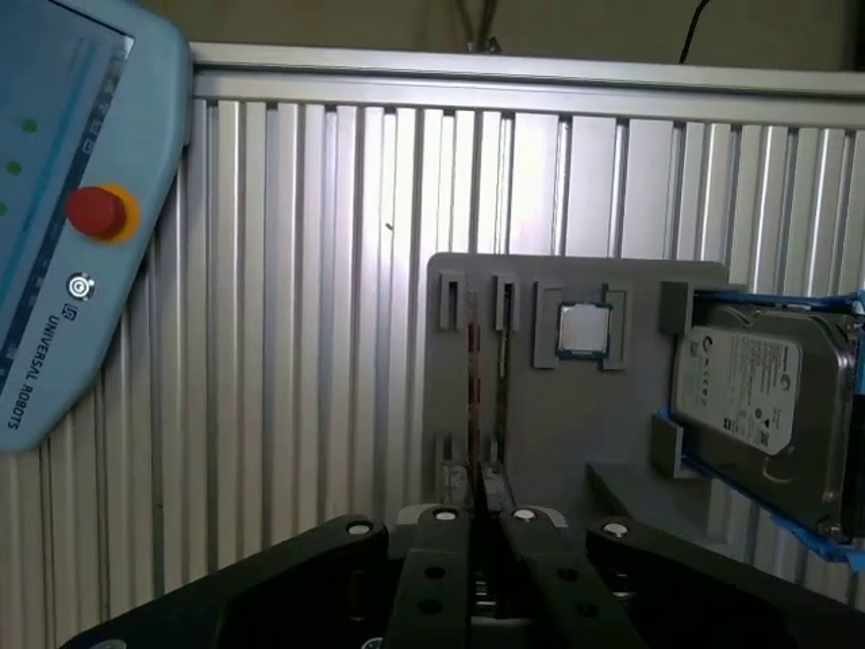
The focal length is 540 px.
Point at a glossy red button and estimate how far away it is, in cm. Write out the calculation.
Position in the image: (95, 210)
Endpoints: (85, 234), (107, 190)
Size in the image = sqrt((107 - 85)^2 + (234 - 190)^2) = 49 px
Actual size: about 2.9 cm
Distance = focal length * actual size / size in the image = 540 * 2.9 / 49 = 32.0 cm
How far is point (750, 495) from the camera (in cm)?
27.9
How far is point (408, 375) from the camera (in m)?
0.373
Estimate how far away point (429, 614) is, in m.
0.081
